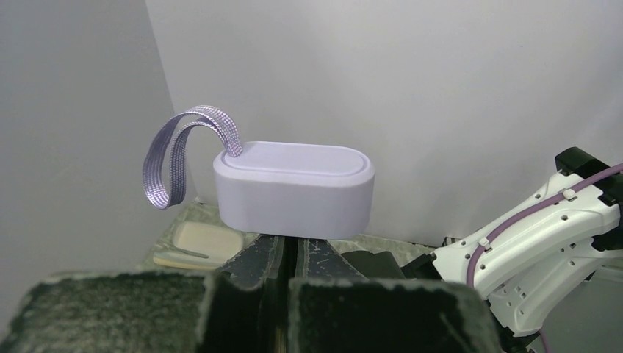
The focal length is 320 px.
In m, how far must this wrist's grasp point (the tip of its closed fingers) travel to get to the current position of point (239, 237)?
0.659

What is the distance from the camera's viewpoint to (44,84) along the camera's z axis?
47.6 cm

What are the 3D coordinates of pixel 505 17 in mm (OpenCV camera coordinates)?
(322, -266, 519)

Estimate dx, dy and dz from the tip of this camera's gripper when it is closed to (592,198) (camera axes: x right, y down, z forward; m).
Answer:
(0.288, 0.003, 0.165)

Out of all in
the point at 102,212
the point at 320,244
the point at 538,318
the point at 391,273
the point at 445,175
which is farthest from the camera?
the point at 445,175

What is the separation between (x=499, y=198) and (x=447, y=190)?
11.6 centimetres

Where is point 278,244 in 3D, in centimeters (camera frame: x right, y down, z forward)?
(-1.0, 2.0, 9.9)

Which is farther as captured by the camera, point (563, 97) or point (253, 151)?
point (563, 97)

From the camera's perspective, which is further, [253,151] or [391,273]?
[391,273]

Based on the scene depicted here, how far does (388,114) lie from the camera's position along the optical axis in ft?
2.167

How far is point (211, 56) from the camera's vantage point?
678 millimetres

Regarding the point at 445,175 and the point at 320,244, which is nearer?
the point at 320,244

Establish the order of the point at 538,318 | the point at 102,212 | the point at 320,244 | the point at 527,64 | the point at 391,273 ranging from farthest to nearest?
the point at 102,212
the point at 527,64
the point at 538,318
the point at 391,273
the point at 320,244

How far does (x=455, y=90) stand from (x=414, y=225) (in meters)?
0.360

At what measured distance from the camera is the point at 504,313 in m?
0.467

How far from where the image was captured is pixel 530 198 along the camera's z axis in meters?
0.351

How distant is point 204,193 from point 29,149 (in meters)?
0.485

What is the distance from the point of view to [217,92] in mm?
726

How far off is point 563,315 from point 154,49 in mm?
1035

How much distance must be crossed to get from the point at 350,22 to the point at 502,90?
0.307m

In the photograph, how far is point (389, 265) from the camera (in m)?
0.314

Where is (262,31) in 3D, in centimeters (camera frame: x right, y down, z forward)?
(-9.5, -28.8, 62.1)

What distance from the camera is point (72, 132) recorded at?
535 mm

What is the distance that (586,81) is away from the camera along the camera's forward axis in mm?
543

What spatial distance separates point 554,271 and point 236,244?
0.611 meters

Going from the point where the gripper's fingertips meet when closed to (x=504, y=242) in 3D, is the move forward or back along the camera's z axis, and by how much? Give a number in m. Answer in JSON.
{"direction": "forward", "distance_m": 0.191}

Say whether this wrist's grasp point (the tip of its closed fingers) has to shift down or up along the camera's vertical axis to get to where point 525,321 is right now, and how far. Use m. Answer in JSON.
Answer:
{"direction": "down", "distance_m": 0.184}
